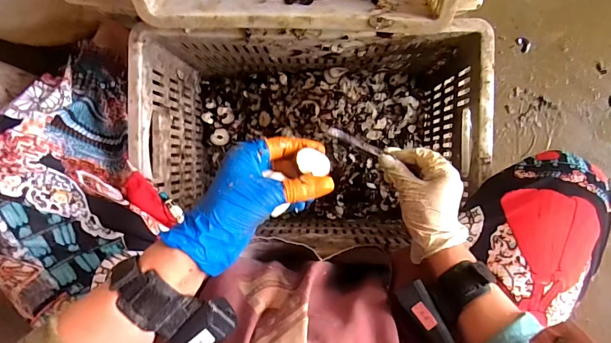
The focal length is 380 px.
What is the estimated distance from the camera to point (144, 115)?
50.7cm

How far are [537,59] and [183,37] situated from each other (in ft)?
2.20

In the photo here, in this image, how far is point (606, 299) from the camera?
77.3 centimetres

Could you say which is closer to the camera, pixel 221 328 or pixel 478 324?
pixel 221 328

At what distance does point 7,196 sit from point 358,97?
0.52m

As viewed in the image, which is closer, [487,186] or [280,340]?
[280,340]

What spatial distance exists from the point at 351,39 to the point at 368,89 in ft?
0.69

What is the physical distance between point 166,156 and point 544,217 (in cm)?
49.8

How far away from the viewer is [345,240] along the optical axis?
0.54 meters

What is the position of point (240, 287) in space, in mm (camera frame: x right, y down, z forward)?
(-65, 118, 386)

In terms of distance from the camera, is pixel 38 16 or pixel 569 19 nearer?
pixel 38 16

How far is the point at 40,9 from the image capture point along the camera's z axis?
60.7 cm

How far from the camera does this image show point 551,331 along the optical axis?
0.29 m

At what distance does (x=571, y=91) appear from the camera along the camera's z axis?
75.4 cm

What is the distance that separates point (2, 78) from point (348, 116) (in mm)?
559

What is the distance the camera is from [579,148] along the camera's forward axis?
29.74 inches

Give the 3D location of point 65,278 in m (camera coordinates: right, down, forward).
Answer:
(-0.247, 0.110, 0.396)

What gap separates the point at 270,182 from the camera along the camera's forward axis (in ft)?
1.05

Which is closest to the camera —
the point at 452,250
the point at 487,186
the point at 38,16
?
the point at 452,250

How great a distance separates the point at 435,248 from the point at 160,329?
0.845 ft

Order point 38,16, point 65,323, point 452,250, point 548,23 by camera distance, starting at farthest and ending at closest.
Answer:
point 548,23, point 38,16, point 452,250, point 65,323

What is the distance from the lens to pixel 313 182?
329 millimetres

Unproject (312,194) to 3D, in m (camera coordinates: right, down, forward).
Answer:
(0.006, 0.020, 0.329)
